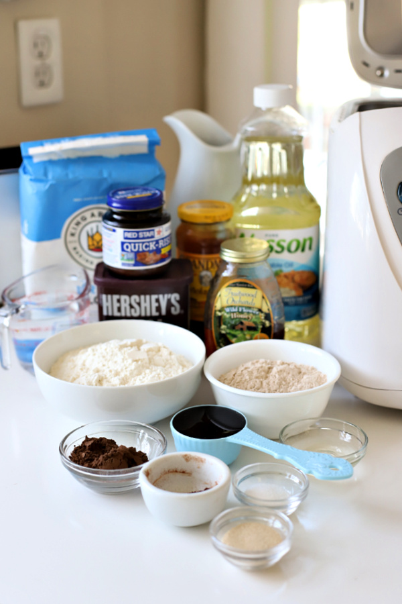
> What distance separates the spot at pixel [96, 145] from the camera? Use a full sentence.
The distance between the lens and the spot at pixel [96, 145] is 106.7cm.
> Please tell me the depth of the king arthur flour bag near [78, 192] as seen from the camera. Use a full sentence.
The camera is separated from the king arthur flour bag near [78, 192] by 105.7cm.
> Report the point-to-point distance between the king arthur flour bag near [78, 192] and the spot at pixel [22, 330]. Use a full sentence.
The vector from the king arthur flour bag near [78, 192] to the spot at pixel [22, 330] has a length of 16.2cm.
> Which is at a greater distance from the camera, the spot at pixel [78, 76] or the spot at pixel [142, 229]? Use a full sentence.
Of the spot at pixel [78, 76] and the spot at pixel [142, 229], the one with the larger depth is the spot at pixel [78, 76].
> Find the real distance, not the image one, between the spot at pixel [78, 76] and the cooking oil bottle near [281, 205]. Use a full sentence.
The segment joining the spot at pixel [78, 76] and the cooking oil bottle near [281, 205] has a length of 33.6cm.
